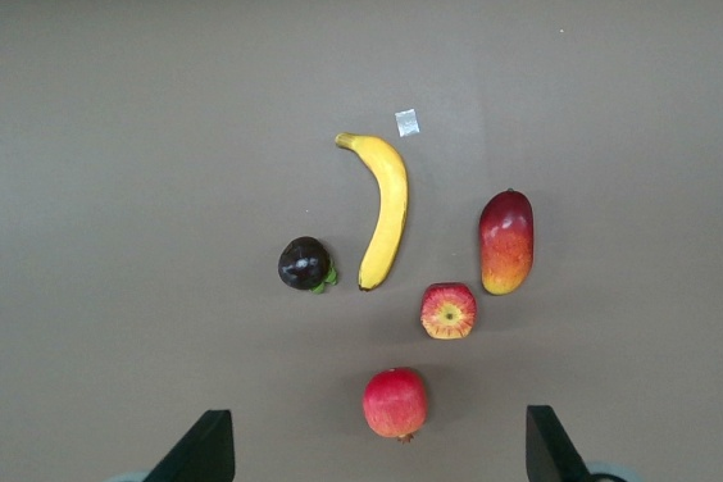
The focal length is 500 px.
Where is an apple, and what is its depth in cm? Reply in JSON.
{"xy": [449, 303], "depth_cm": 56.0}
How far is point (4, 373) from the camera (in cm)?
63.6
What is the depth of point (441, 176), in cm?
60.9
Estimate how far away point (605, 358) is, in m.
0.617
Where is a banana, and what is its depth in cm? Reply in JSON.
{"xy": [374, 151], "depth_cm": 58.2}
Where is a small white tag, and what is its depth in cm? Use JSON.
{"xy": [405, 119], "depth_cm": 60.5}
